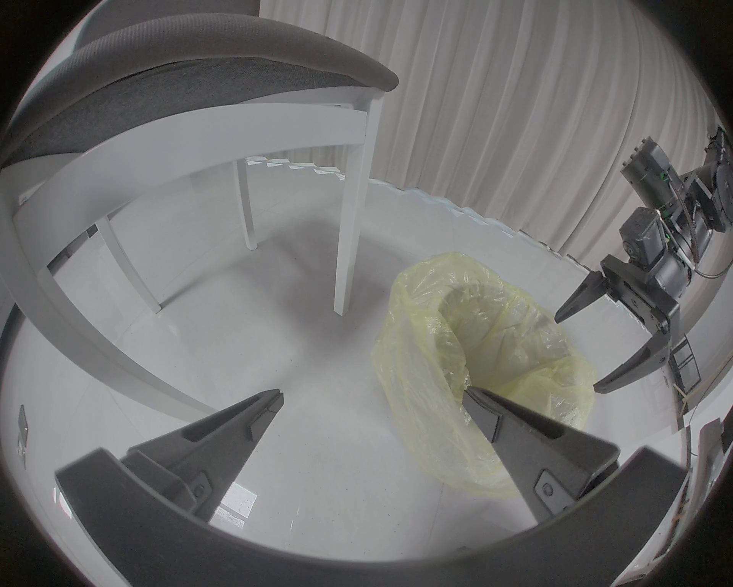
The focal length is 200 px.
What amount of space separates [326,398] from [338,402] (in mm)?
25

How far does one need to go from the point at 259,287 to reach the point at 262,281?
0.021 metres

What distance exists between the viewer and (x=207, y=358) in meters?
0.328

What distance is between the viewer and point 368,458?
27.6 centimetres

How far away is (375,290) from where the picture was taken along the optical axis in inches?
21.12

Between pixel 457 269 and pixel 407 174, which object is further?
pixel 407 174

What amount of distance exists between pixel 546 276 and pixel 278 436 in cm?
129.7

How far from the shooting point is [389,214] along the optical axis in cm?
87.7

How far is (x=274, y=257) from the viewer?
558 mm

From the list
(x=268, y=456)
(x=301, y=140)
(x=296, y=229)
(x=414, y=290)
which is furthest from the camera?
(x=296, y=229)

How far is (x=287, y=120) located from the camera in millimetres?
109

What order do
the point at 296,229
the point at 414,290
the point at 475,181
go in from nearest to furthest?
the point at 414,290
the point at 296,229
the point at 475,181

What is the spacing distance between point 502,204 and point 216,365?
59.81 inches

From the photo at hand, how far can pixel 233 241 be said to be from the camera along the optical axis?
57.5 centimetres

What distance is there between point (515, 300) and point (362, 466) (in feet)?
1.166

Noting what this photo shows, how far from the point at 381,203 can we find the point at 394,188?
312 mm

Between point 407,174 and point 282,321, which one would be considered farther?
point 407,174

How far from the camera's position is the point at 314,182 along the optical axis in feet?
3.429

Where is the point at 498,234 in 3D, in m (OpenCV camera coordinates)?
(0.775, -0.354, 1.017)

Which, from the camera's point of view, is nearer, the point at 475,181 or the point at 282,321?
the point at 282,321

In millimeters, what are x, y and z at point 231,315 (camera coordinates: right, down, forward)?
(-317, 50, 404)

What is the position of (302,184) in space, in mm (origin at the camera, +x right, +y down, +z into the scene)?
(-365, -621, 999)

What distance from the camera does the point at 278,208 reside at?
76.2 cm
